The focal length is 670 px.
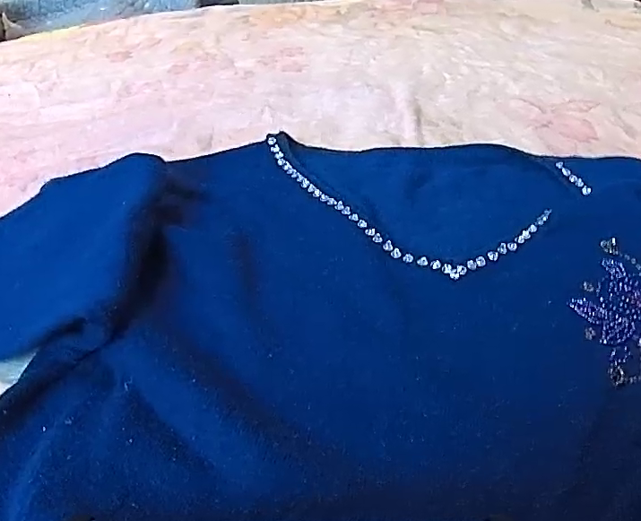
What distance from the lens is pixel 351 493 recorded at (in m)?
0.218

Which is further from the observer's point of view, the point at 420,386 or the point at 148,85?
the point at 148,85

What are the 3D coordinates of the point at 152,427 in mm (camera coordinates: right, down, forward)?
(-64, 63, 246)

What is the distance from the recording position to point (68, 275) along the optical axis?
308 mm

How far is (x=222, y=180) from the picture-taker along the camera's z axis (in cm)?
39.9

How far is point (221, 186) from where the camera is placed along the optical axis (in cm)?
39.4

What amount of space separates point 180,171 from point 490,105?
0.766 ft

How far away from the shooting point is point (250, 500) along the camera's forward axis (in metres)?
0.220

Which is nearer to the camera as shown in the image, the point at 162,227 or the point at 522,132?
the point at 162,227

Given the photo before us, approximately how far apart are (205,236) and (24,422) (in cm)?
13.7

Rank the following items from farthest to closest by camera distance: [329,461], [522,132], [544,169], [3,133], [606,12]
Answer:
1. [606,12]
2. [3,133]
3. [522,132]
4. [544,169]
5. [329,461]

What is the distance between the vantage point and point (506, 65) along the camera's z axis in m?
0.553

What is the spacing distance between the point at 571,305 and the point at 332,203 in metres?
0.142

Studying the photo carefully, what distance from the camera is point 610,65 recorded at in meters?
0.561

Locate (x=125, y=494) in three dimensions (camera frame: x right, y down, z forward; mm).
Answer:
(-69, 81, 218)

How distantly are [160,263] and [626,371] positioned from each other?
0.728ft

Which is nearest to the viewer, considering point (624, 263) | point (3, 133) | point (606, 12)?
point (624, 263)

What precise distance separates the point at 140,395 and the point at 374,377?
9.4cm

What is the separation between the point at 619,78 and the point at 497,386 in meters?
0.397

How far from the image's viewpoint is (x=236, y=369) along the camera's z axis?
270 mm

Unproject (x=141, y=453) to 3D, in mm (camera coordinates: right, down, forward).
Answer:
(-66, 70, 233)

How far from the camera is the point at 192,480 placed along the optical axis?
227mm
